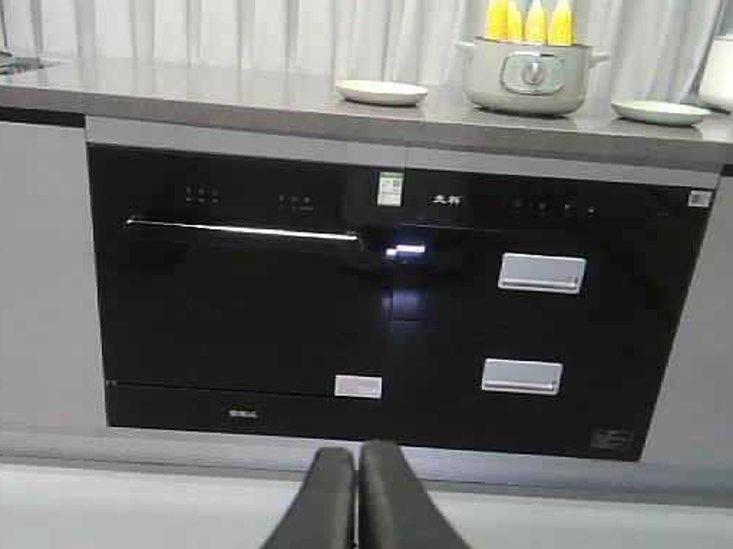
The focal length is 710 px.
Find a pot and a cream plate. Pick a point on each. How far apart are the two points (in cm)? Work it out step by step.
Pot: pixel (511, 75), depth: about 136.2 cm
Cream plate: pixel (372, 89), depth: about 150.1 cm
Gap in the image plane: about 26.4 cm
Depth gap = 150.1 - 136.2 = 13.9 cm
Total distance = sqrt(gap in the image plane^2 + depth gap^2) = sqrt(26.4^2 + 13.9^2) = 29.8 cm
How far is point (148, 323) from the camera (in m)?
1.452
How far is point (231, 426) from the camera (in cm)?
156.4
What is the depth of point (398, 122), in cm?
128.3
